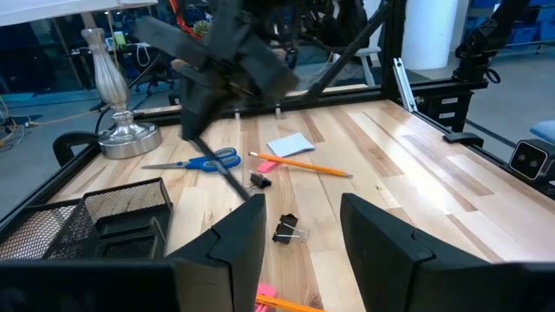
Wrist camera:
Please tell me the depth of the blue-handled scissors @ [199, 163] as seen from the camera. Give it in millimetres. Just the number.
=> 509
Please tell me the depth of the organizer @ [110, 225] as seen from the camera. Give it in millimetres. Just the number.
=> 383
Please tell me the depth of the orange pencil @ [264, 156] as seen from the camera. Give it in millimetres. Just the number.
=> 513
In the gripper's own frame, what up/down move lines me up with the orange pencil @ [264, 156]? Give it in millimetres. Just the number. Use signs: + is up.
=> -115
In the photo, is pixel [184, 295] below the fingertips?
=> yes
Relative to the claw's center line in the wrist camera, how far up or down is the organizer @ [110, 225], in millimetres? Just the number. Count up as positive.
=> -161
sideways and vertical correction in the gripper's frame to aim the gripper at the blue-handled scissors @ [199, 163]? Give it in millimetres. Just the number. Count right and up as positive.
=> -155, -125
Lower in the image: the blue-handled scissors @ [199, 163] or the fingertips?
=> the fingertips
